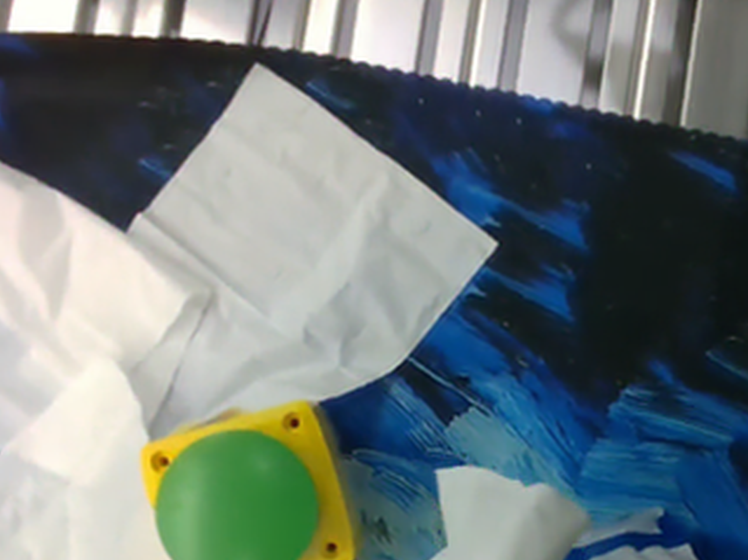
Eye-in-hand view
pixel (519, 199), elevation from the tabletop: 0 millimeters
